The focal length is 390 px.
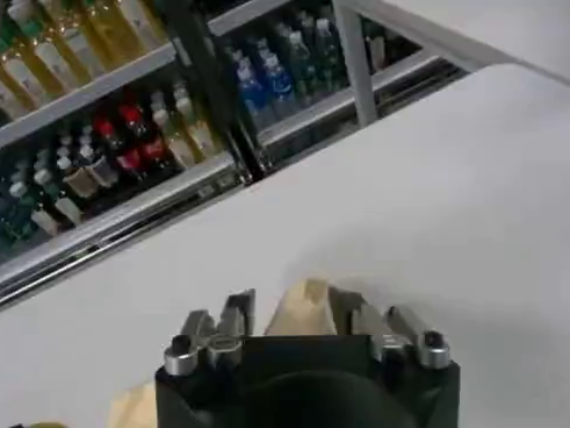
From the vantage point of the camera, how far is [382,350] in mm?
141

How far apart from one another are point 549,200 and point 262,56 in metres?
0.954

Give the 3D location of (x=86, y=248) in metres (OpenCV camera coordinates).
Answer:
(-0.567, 0.098, 1.092)

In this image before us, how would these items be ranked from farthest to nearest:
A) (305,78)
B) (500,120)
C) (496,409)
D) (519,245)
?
(305,78)
(500,120)
(519,245)
(496,409)

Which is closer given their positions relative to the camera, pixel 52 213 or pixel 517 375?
pixel 517 375

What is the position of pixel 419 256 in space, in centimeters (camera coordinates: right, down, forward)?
(8.5, 2.7, 24.1)

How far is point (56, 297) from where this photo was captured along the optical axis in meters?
0.327

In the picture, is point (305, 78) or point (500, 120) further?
point (305, 78)

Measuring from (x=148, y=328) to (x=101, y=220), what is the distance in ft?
3.051

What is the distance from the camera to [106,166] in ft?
3.470

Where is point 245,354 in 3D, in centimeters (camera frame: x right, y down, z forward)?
(-1.5, 5.1, 14.1)

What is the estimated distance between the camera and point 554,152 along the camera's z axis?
0.858 feet

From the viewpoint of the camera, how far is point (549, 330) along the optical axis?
0.189m

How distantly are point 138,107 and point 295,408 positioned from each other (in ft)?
3.478

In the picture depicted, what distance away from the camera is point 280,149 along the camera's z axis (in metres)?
1.131

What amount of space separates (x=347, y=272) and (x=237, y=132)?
0.863m

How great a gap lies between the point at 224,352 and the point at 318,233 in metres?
0.155

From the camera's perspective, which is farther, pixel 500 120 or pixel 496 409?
pixel 500 120

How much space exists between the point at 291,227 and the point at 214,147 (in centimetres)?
87.1

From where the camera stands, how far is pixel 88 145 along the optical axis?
3.415 feet

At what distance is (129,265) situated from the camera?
0.324m

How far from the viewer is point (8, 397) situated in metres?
0.271

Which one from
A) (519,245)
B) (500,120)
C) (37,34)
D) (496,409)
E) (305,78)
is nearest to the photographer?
(496,409)
